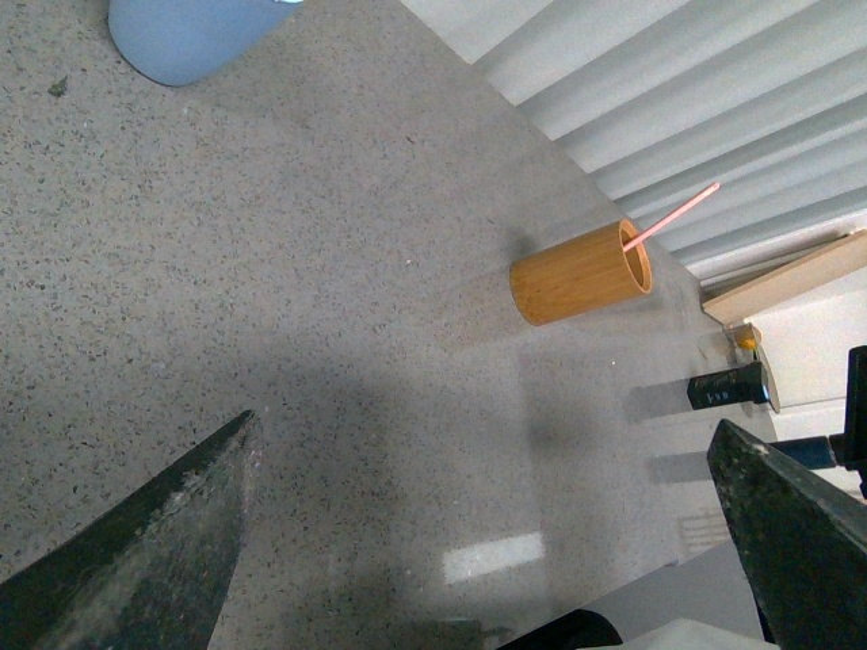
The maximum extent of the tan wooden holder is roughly 14 cm.
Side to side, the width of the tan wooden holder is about 7 cm.
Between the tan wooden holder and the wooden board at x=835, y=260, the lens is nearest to the tan wooden holder.
